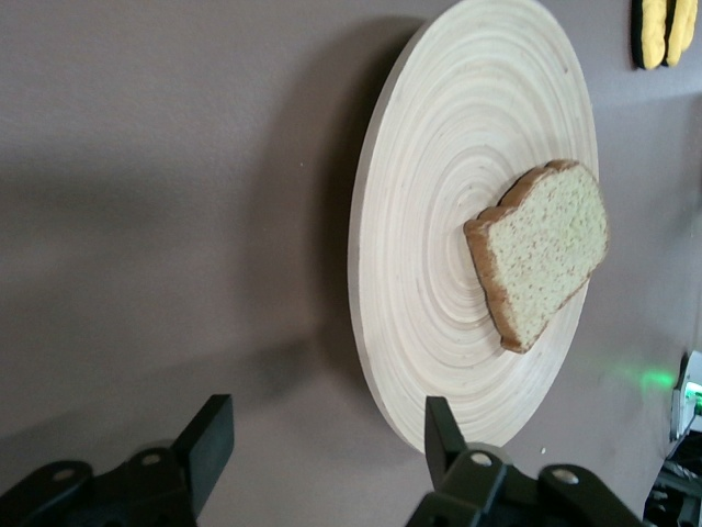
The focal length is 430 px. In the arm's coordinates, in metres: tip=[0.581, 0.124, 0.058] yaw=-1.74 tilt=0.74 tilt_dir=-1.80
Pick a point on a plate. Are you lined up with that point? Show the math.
Plate: pixel (440, 220)
Spot straight below the gripper: (249, 384)
Gap right in the picture ≈ 0.137 m
Gap up in the picture ≈ 0.076 m
Picture right, in the arm's axes = (cos(yaw), sin(yaw)) = (cos(-1.74), sin(-1.74)) = (-0.168, -0.986)
Picture up, in the arm's axes = (-sin(yaw), cos(yaw)) = (0.986, -0.168)
Move = gap right · picture right + gap up · picture up = 0.137 · (-0.168, -0.986) + 0.076 · (0.986, -0.168) = (0.052, -0.148) m
Goal = tip + move = (0.581, 0.124) + (0.052, -0.148) = (0.633, -0.024) m
Distance to move = √(0.052² + (-0.148)²) = 0.157 m
Lined up (within 0.02 m)? 0.157 ≥ 0.02, so no
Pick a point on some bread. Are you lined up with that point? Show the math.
Bread: pixel (542, 253)
Spot straight below the gripper: (249, 384)
Gap right in the picture ≈ 0.237 m
Gap up in the picture ≈ 0.049 m
Picture right, in the arm's axes = (cos(yaw), sin(yaw)) = (cos(-1.74), sin(-1.74)) = (-0.168, -0.986)
Picture up, in the arm's axes = (-sin(yaw), cos(yaw)) = (0.986, -0.168)
Move = gap right · picture right + gap up · picture up = 0.237 · (-0.168, -0.986) + 0.049 · (0.986, -0.168) = (0.008, -0.242) m
Goal = tip + move = (0.581, 0.124) + (0.008, -0.242) = (0.589, -0.118) m
Distance to move = √(0.008² + (-0.242)²) = 0.242 m
Lined up (within 0.02 m)? 0.242 ≥ 0.02, so no
